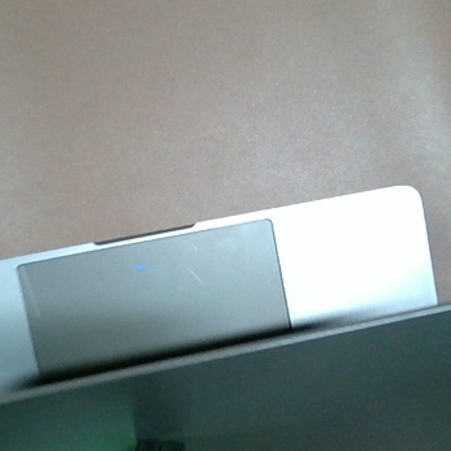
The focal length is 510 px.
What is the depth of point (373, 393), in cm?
16.7
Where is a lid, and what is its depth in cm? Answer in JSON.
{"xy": [319, 420], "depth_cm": 17.1}
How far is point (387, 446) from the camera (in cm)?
18.8
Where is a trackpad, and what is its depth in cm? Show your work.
Position in the image: (150, 296)
Edges: (28, 322), (280, 274)
Size in pixels = √((280 - 28)² + (322 - 274)²) = 257 px
Real size ≈ 13.5 cm
Distance = focal length × real size / size in pixels = 510 × 13.5 / 257 = 26.8 cm
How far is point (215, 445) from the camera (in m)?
0.169
